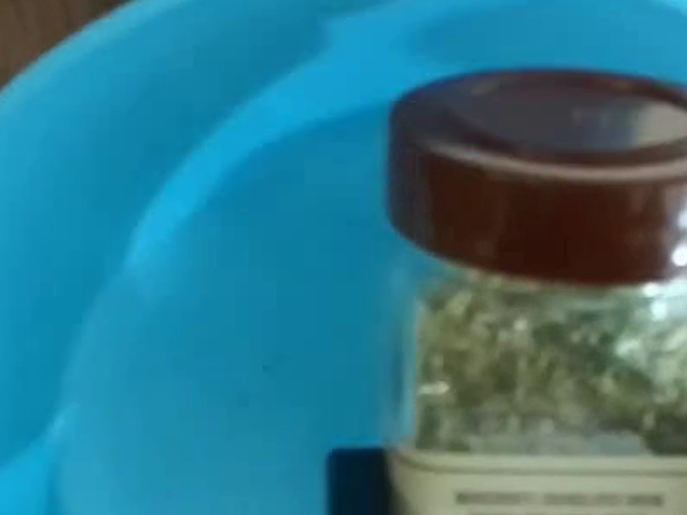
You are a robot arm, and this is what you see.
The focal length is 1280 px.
how far away is the surface at (345,407) from the camera in this shot
(in cm) about 24.7 cm
Depth reading at the surface at (317,51) in cm? about 21.0 cm
Tell me how far it is between the surface at (294,192) and the surface at (489,343). (in cm) about 10.5 cm
For the log: distance between the surface at (317,51) and the surface at (345,407) in cm? about 7.2 cm
From this vantage point, how far off is the surface at (673,291) in cm? about 14.4 cm
